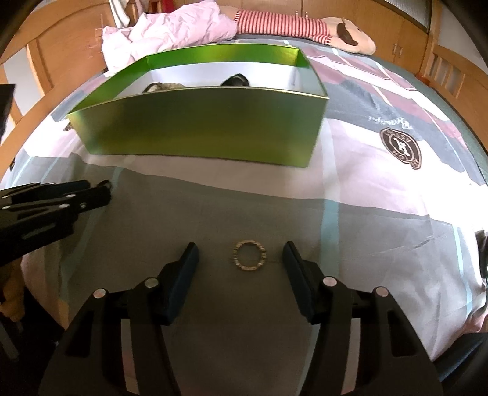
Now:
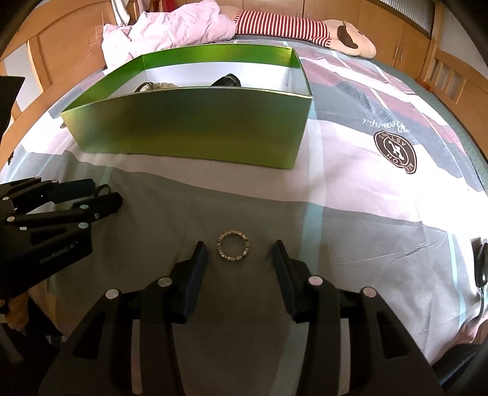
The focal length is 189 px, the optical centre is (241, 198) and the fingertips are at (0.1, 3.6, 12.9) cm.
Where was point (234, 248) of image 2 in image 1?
[247, 248]
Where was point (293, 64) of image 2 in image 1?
[300, 63]
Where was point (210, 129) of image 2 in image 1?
[224, 128]
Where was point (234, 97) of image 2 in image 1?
[245, 97]
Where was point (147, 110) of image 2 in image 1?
[157, 111]
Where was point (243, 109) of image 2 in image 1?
[255, 109]
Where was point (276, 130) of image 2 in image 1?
[292, 129]
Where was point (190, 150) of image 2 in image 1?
[202, 150]
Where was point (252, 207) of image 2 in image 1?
[268, 206]
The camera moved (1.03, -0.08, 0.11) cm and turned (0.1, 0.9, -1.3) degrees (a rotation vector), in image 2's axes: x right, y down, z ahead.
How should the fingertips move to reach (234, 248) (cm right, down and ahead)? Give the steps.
Same point in image 1: (247, 248)
Lens distortion: small
With the camera's turn undone = (247, 248) rotated by (-0.1, -0.9, 1.3) degrees = (243, 248)
Shift in x = 243 - 234 = 9 px, too small to triangulate
Depth ~ 12.4 cm
Right of the camera = (x - centre x) * depth / focal length = (234 - 241) * 12.4 / 189 = -0.5 cm
Down from the camera = (y - centre y) * depth / focal length = (248 - 198) * 12.4 / 189 = 3.3 cm
Offset = (right, down, depth) - fingertips = (-0.5, 3.3, 12.4) - (0.1, 3.6, 12.9) = (-0.6, -0.3, -0.5) cm
If I closed now, would that point be between the fingertips? yes
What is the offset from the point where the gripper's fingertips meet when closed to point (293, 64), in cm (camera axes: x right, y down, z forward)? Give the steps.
Same point in image 1: (300, 63)
Lens distortion: too large to triangulate
Depth ~ 19.8 cm
Right of the camera ~ 7.0 cm
Down from the camera ~ -18.0 cm
Offset = (right, down, depth) - fingertips = (7.0, -18.0, 19.8) - (0.1, 3.6, 12.9) = (6.9, -21.6, 6.9) cm
If I closed now, would that point be between the fingertips? no
